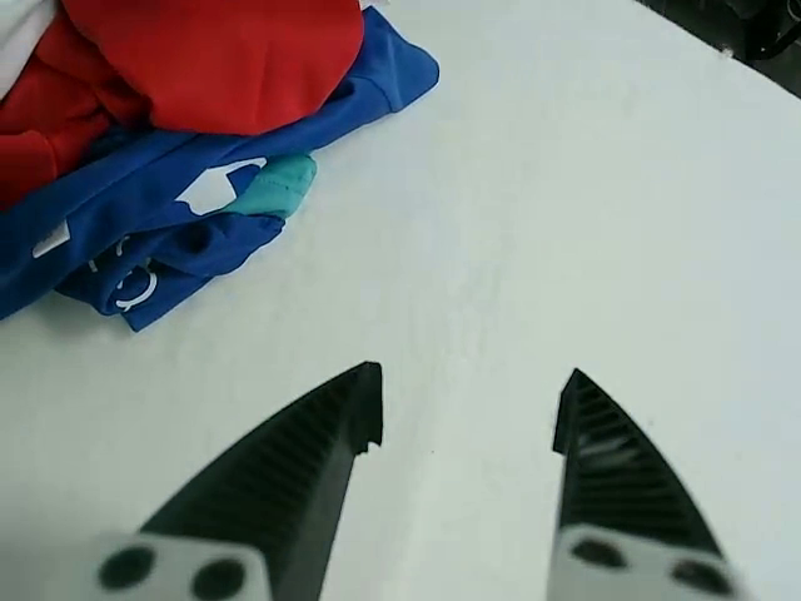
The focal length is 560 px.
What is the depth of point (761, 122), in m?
0.45
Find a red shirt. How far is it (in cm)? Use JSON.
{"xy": [214, 51], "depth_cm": 20.2}
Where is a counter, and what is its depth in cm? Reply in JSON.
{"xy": [563, 188], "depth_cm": 36.3}
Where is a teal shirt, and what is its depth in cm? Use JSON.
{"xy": [277, 188], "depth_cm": 26.2}
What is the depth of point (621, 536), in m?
0.08
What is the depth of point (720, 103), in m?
0.44
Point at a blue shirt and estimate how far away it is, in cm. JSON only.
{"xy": [139, 202], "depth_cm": 21.2}
